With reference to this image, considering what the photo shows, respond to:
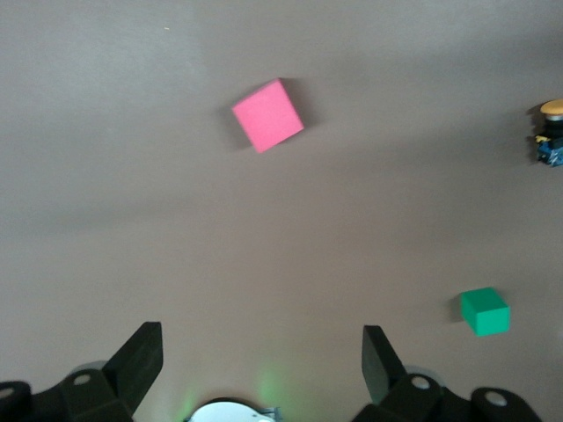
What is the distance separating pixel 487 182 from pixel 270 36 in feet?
1.162

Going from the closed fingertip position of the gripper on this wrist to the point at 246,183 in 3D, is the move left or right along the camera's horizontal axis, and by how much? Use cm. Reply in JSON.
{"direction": "left", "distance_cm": 4.2}

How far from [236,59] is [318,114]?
0.399 ft

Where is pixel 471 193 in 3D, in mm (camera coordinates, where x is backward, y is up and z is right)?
(-485, 30, 269)

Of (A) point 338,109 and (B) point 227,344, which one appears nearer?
(A) point 338,109

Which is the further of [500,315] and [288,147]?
[500,315]

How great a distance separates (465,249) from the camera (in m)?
0.523

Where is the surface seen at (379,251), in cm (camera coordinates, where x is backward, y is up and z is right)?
(-52.4, -5.6, 14.6)

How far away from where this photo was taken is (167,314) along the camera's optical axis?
1.881 ft

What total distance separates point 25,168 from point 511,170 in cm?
67.1

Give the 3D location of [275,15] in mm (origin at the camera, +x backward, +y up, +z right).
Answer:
(-390, 230, -10)

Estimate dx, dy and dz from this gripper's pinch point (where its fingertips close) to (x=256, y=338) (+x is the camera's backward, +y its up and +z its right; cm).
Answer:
(-43.4, -15.6, -3.9)

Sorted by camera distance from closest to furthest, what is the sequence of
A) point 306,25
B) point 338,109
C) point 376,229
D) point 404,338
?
point 306,25 < point 338,109 < point 376,229 < point 404,338

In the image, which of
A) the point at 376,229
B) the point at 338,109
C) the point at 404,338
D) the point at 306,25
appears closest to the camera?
the point at 306,25

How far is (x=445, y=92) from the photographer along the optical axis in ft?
1.401

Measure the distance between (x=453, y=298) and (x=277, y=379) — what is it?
1.146 feet

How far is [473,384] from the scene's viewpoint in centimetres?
65.2

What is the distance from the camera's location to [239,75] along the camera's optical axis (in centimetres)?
41.7

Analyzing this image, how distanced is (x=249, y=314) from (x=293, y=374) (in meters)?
0.163

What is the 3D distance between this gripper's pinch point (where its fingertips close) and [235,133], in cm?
33.4

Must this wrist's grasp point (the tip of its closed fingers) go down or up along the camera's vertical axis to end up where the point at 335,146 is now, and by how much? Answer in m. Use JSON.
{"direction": "up", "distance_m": 0.154}

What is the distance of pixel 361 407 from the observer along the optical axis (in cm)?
67.8

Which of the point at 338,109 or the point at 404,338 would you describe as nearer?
the point at 338,109

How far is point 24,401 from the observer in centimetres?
9.7

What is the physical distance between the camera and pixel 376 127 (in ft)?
1.459

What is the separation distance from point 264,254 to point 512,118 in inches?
15.24

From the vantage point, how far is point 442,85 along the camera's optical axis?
42.3cm
